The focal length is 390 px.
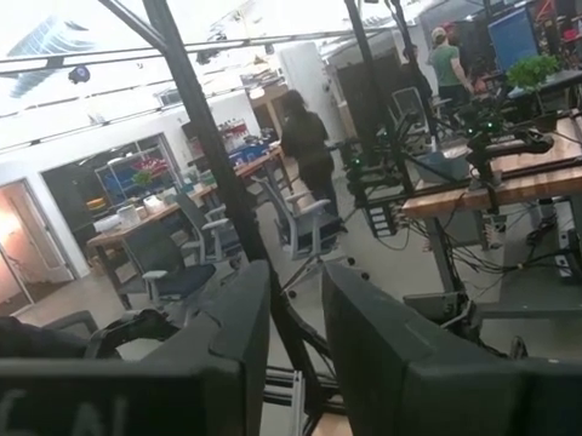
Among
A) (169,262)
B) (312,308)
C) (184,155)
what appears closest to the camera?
(312,308)

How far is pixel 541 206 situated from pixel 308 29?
12.634 feet

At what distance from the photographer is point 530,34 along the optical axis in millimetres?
2958

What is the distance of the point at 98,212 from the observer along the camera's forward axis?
4.022 metres

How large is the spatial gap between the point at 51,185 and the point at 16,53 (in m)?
1.536

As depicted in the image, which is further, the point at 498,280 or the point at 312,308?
the point at 312,308

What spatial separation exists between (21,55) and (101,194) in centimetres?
170.0

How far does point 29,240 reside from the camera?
151.49 inches

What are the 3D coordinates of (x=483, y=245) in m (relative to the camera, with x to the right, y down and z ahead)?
(1.441, 0.205, 3.052)

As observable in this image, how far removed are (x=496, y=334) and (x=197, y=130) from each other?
213.3 centimetres

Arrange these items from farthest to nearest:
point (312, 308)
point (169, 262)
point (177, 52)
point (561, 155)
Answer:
point (169, 262), point (312, 308), point (561, 155), point (177, 52)

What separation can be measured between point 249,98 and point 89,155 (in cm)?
217.5

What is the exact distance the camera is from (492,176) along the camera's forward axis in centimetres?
183.1

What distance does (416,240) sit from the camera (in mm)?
3578

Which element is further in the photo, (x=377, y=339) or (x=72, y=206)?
(x=72, y=206)

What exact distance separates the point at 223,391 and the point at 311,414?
931 mm

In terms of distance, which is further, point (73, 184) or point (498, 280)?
point (73, 184)

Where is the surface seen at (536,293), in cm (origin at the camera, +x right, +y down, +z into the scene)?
(126.6, 39.2, 211.1)

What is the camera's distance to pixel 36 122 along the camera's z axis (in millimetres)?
3628

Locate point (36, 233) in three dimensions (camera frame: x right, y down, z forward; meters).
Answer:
(-2.629, 0.157, 3.874)

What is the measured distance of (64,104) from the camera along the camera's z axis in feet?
12.355

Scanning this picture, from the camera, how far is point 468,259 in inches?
105.43

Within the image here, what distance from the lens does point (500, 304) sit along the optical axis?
2.124 m
